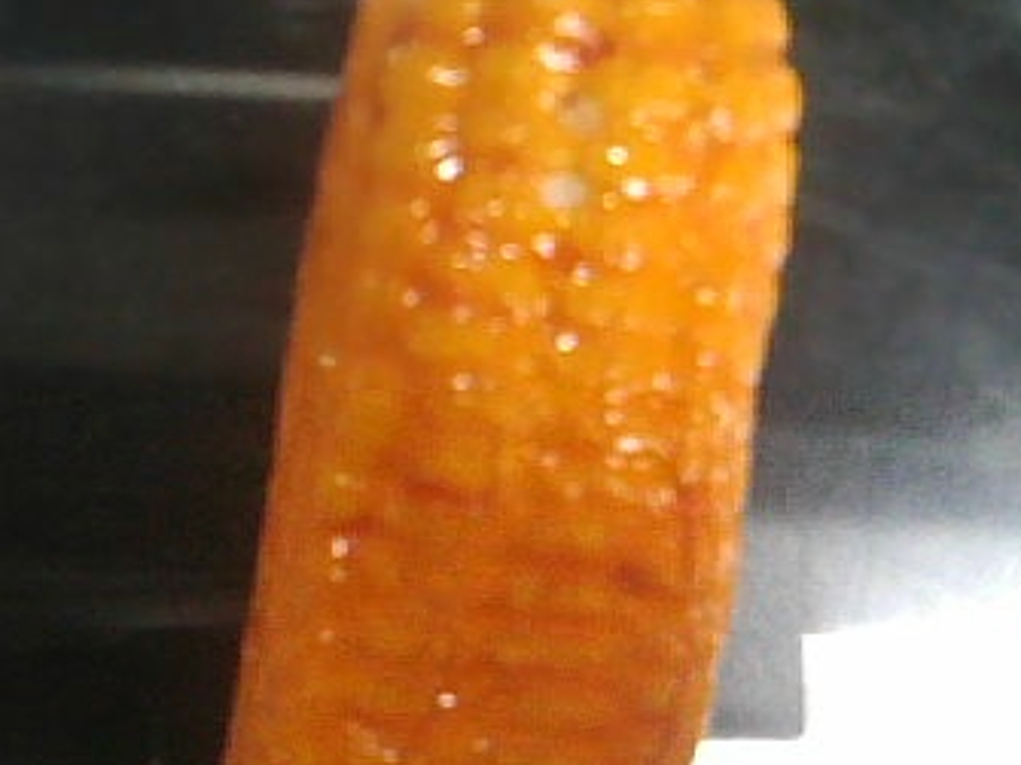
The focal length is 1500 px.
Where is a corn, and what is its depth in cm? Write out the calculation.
Position in the image: (547, 248)
Endpoints: (270, 511), (730, 587)
Size in the image = √((730 - 270)² + (587 - 511)²) = 466 px
Actual size ≈ 3.5 cm
Distance = focal length · actual size / size in the image = 1500 · 3.5 / 466 = 11.3 cm
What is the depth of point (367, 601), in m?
0.11
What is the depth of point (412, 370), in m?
0.10
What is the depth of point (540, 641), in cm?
10.8
